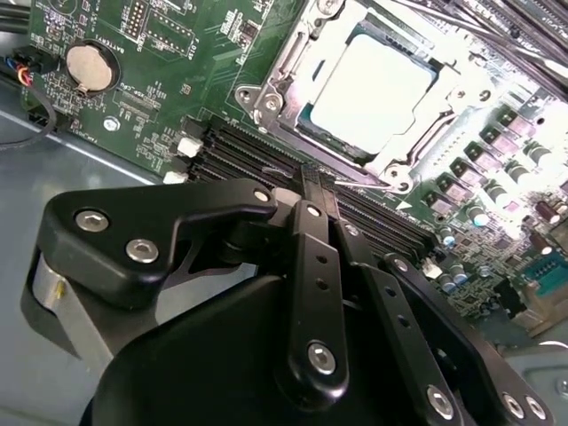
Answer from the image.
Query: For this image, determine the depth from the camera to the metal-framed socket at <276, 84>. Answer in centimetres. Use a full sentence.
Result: The range from the camera to the metal-framed socket at <276, 84> is 15.6 centimetres.
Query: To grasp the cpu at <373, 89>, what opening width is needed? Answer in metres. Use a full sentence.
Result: The width of the cpu at <373, 89> is 0.043 metres.
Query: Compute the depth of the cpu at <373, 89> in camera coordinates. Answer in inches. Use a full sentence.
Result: The cpu at <373, 89> has a depth from the camera of 6.0 inches.
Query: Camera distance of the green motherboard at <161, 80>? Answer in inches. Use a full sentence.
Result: The depth of the green motherboard at <161, 80> is 6.4 inches.
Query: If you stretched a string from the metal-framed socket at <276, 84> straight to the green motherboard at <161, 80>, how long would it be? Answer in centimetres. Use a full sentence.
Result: From the metal-framed socket at <276, 84> to the green motherboard at <161, 80> it is 5.4 centimetres.
